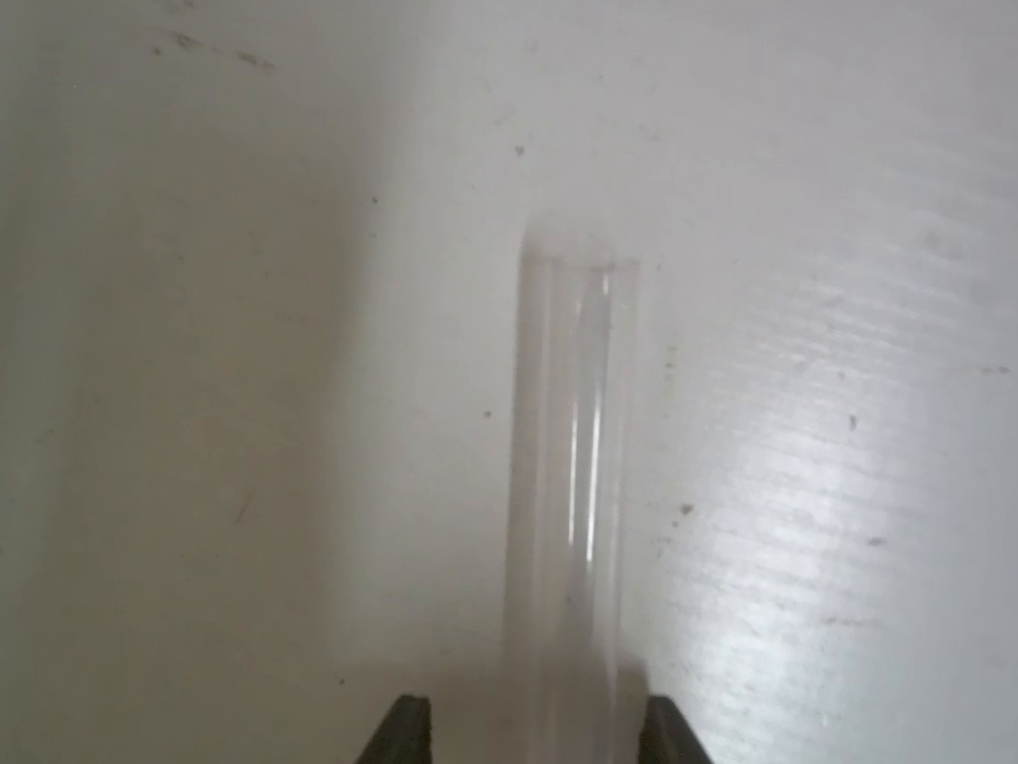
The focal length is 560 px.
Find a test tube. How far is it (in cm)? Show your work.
Pixel: (578, 342)
Opposite edges: (507, 580), (618, 585)
Apparent size = sqrt((618 - 507)^2 + (585 - 580)^2) = 111 px
Physical size ≈ 2.0 cm
Depth = focal length * physical size / apparent size = 560 * 2.0 / 111 = 10.1 cm
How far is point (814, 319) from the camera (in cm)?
9.3
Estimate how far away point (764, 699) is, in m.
0.098
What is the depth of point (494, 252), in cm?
9.5
